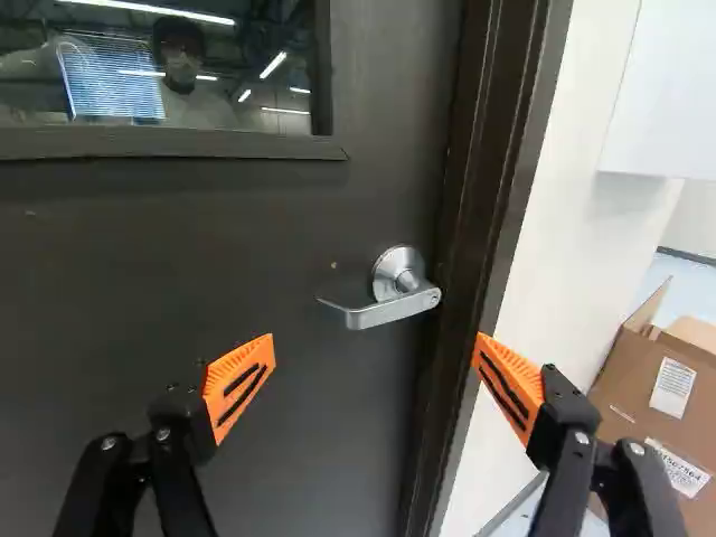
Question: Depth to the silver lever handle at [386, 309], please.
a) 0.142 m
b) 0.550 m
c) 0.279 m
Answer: c) 0.279 m

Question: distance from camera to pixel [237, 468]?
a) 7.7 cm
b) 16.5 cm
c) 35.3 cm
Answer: c) 35.3 cm

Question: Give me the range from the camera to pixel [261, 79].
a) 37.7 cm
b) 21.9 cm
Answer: b) 21.9 cm

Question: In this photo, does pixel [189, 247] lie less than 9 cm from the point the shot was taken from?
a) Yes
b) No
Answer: b) No

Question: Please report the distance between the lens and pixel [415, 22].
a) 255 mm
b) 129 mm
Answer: a) 255 mm

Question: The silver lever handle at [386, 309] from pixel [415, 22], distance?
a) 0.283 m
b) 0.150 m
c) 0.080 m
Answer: a) 0.283 m

